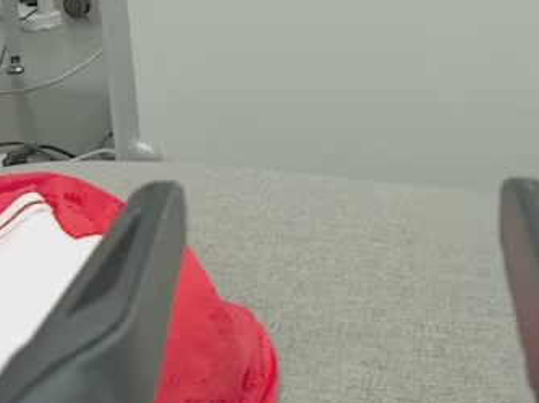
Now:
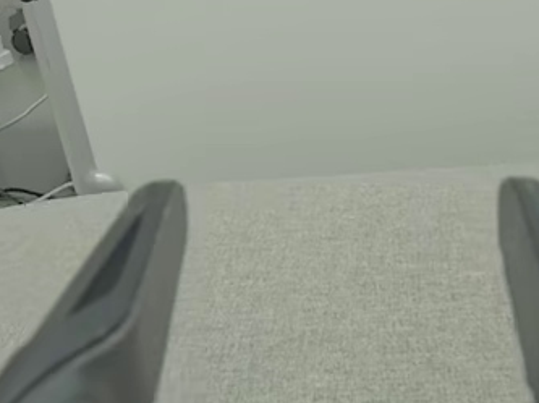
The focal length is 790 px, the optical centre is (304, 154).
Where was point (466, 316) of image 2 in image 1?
[502, 333]
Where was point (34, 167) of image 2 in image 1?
[68, 128]
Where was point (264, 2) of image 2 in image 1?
[332, 2]
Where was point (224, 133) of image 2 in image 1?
[270, 123]
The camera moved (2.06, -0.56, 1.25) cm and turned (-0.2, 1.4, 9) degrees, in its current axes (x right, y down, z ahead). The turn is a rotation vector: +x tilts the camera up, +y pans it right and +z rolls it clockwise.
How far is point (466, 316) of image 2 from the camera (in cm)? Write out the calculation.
Match in image 1: (502, 333)
Lens distortion: small
With the camera's turn undone = (502, 333) rotated by (0.2, -1.4, -9) degrees = (507, 298)
Shift in x = 507 - 466 = 41 px
Pixels from centre = 507 - 304 = 203 px
Depth = (focal length * move right - pixels from centre * move ahead) / shift = (790 * 2.06 - 203 * 1.25) / 41 = (1627.4 - 253.75) / 41 = 1373.65 / 41 = 33.5 cm
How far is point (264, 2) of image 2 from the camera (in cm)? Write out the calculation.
Match in image 1: (332, 2)
Lens distortion: small
With the camera's turn undone = (332, 2) rotated by (0.2, -1.4, -9) degrees = (288, -2)
Shift in x = 288 - 264 = 24 px
Pixels from centre = 288 - 304 = -16 px
Depth = (focal length * move right - pixels from centre * move ahead) / shift = (790 * 2.06 - (-16) * 1.25) / 24 = (1627.4 - (-20)) / 24 = 1647.4 / 24 = 68.6 cm
